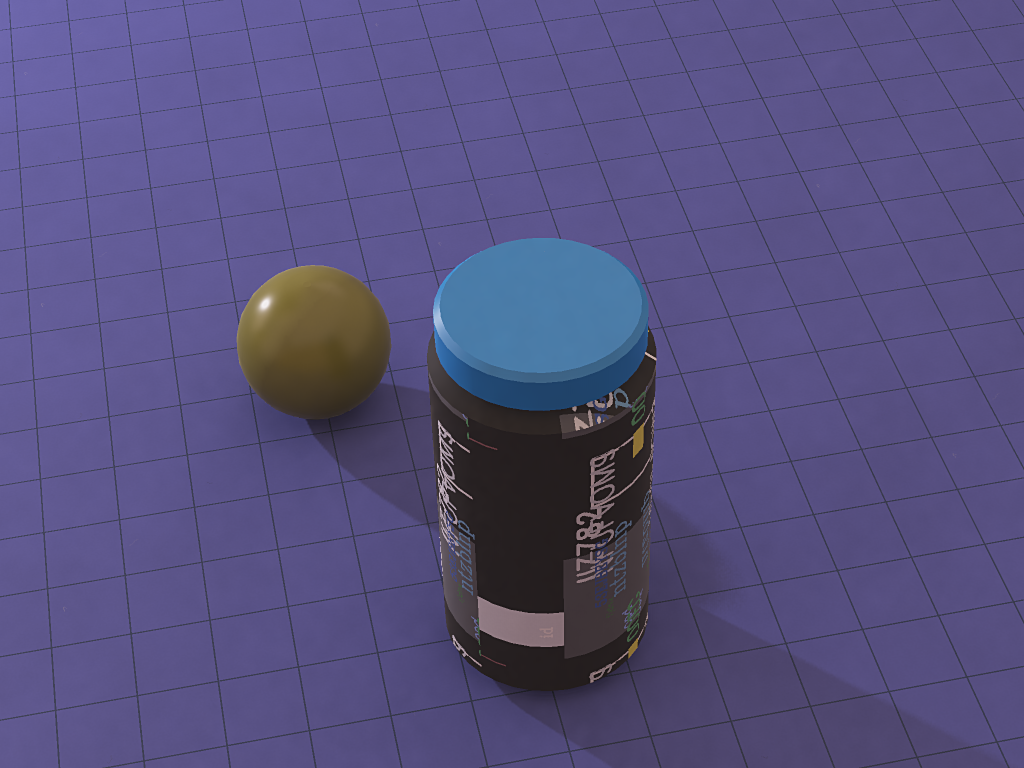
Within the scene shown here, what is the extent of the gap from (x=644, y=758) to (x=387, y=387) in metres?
0.195

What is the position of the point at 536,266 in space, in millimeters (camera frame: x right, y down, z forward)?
(7, -35, 625)

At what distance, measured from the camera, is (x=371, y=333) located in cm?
75.8

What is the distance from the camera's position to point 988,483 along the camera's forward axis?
75.5cm

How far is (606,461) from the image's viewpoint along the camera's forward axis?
0.618 metres

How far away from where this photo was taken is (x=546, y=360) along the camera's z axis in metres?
0.595

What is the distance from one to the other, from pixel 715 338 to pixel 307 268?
162 millimetres

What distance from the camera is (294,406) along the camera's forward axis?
0.760 meters

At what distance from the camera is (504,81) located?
937 millimetres

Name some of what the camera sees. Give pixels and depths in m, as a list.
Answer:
- jar [543,460]: 0.610 m

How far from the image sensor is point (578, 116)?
36.12 inches

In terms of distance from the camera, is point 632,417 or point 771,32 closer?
point 632,417

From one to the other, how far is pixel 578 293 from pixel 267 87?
1.192 feet

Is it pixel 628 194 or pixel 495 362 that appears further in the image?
pixel 628 194

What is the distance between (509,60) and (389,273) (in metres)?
0.153

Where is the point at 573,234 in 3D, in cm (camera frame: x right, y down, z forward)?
(2.5, -6.1, 86.0)

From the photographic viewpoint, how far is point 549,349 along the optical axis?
23.57 inches

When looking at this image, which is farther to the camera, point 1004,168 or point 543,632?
point 1004,168
